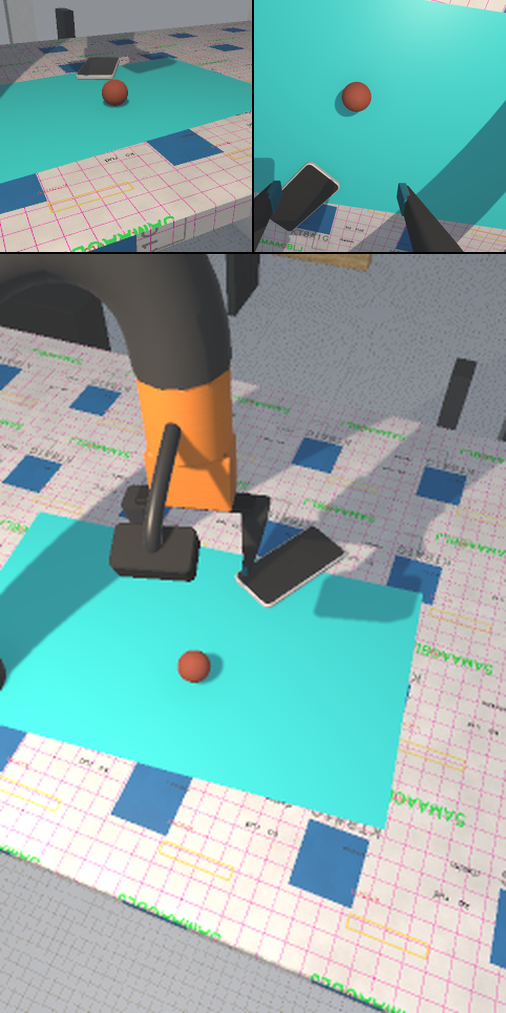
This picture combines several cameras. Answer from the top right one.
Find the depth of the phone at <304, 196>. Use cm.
Roughly 30.8 centimetres from the viewpoint.
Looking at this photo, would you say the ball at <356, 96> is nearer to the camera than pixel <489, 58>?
Yes.
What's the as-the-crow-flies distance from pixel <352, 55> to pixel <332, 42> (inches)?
Somewhere around 1.2 inches.
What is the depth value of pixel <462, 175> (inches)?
Roughly 13.2 inches.
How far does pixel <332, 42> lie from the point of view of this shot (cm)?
It's roughly 24.0 centimetres from the lens.
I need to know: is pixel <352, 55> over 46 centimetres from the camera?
No.
